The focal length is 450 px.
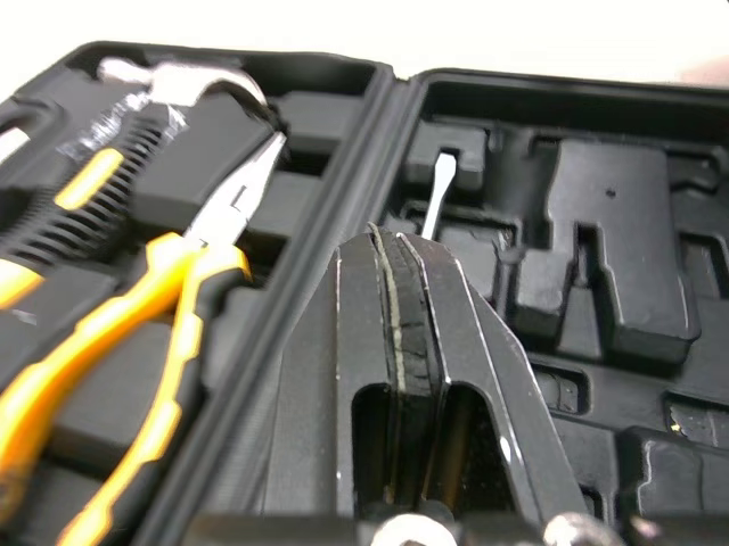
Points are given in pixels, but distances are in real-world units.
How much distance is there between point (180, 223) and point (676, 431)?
0.574 ft

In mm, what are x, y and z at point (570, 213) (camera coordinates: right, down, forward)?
(75, -20, 161)

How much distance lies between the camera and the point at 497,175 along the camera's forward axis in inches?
7.55

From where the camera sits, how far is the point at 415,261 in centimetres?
7.5

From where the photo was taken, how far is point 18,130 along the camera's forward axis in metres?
0.214

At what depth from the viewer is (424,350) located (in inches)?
2.42

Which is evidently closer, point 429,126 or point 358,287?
point 358,287

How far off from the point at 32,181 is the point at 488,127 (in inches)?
7.92

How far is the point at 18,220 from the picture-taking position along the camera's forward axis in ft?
0.599

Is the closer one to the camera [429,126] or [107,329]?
[107,329]

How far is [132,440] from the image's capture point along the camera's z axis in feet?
0.387

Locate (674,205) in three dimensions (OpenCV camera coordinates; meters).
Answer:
(0.123, -0.025, 0.174)

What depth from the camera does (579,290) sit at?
147 millimetres

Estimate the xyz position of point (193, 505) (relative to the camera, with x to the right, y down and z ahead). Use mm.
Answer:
(-39, 54, 102)

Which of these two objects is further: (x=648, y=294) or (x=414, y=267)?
(x=648, y=294)

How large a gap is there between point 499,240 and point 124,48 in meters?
0.235

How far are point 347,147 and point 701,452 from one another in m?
0.152

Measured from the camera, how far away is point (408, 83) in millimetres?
213

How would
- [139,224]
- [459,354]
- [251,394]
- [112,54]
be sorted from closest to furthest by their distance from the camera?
[459,354], [251,394], [139,224], [112,54]

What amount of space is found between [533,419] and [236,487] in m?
0.076

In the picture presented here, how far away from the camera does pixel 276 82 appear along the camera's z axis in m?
0.235

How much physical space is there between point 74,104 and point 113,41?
0.204ft

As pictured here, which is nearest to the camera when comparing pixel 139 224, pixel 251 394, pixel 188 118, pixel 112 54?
pixel 251 394
